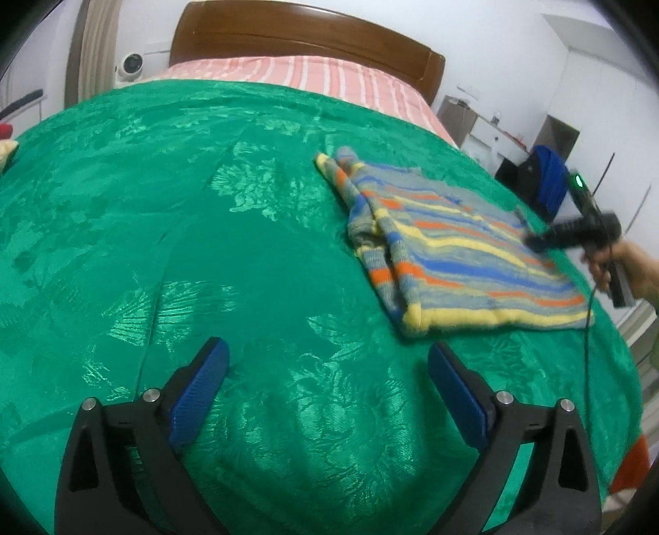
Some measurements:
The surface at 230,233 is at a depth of 14.7 centimetres.
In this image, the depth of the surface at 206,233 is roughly 14.0 centimetres.
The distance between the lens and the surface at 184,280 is 11.3 centimetres.
